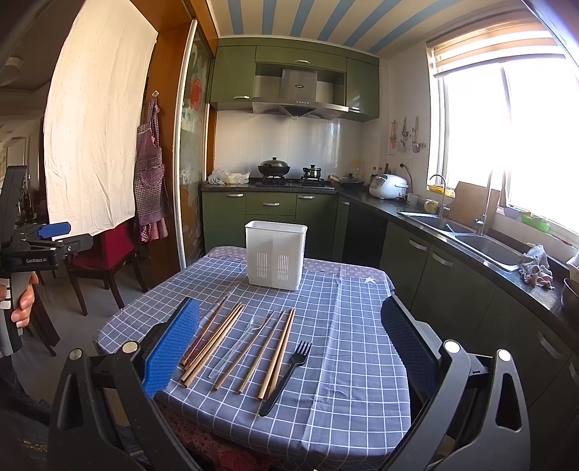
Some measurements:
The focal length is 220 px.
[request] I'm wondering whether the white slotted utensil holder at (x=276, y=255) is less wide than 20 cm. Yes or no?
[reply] Yes
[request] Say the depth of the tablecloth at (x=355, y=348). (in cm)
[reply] About 36.3 cm
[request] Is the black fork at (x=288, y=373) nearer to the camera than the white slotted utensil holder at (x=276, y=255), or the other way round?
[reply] The black fork
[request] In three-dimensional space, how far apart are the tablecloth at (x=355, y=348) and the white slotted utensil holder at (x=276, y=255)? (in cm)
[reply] About 27.3 cm
